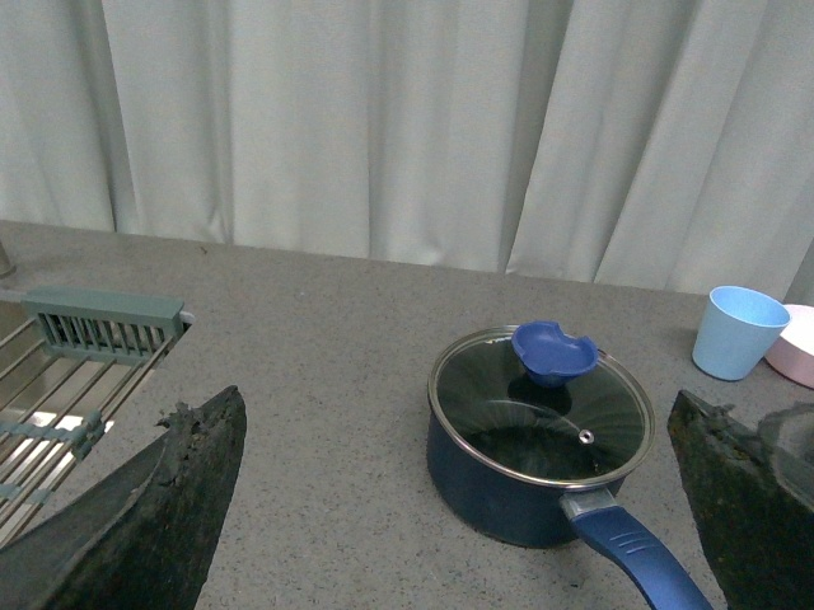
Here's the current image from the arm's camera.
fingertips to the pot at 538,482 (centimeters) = 25.0
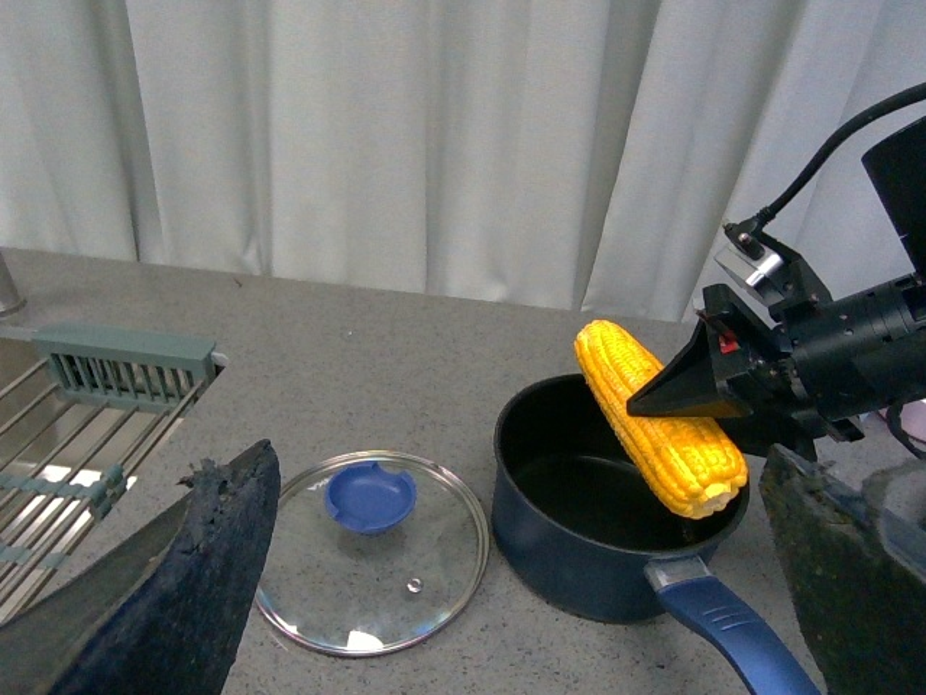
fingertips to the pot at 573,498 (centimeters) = 37.4
